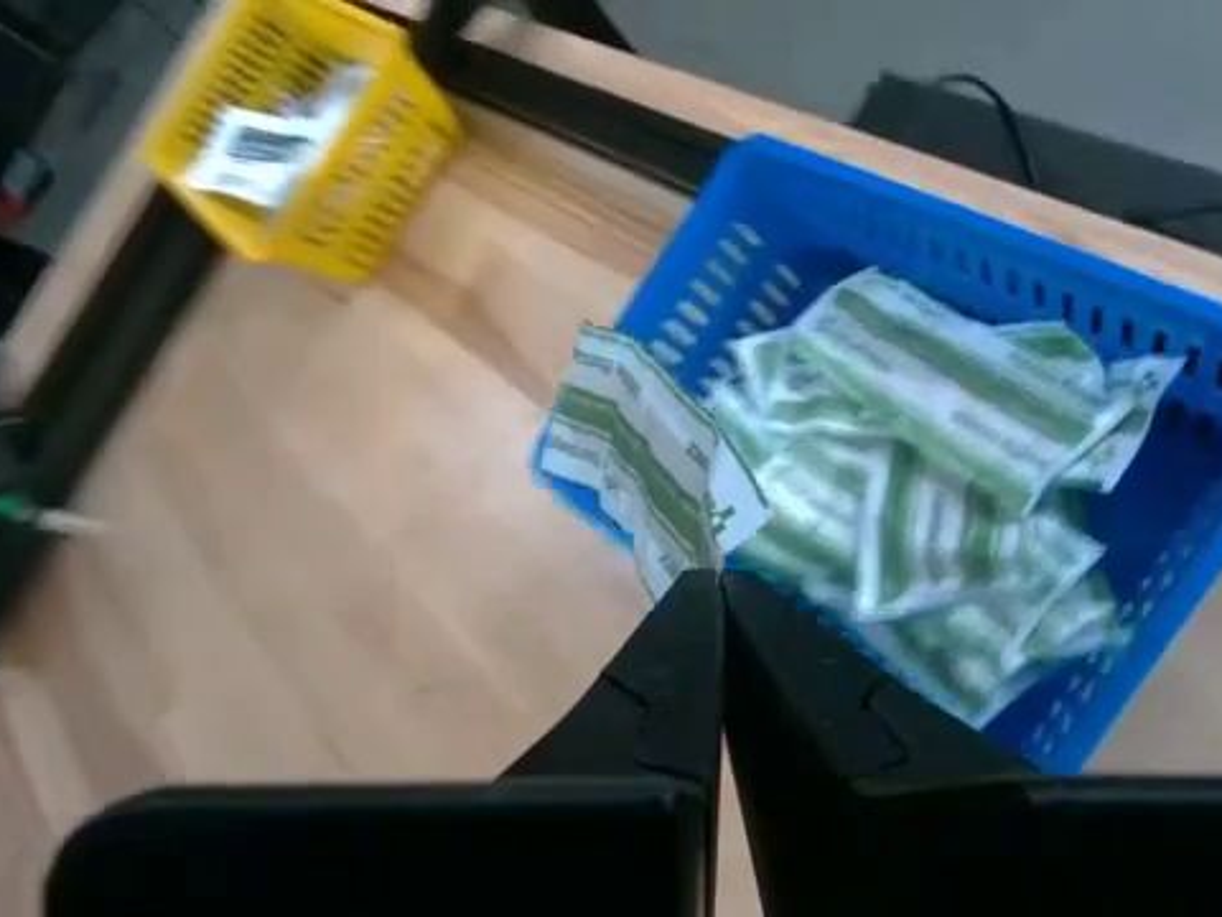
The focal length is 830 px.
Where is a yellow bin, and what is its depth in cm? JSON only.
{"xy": [286, 39], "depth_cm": 42.6}
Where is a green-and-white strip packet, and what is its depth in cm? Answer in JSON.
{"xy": [999, 421], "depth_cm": 19.4}
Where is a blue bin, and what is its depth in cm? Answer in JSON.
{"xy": [800, 217], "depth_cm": 24.0}
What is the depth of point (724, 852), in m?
0.234
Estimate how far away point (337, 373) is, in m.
0.381
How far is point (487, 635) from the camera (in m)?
0.297
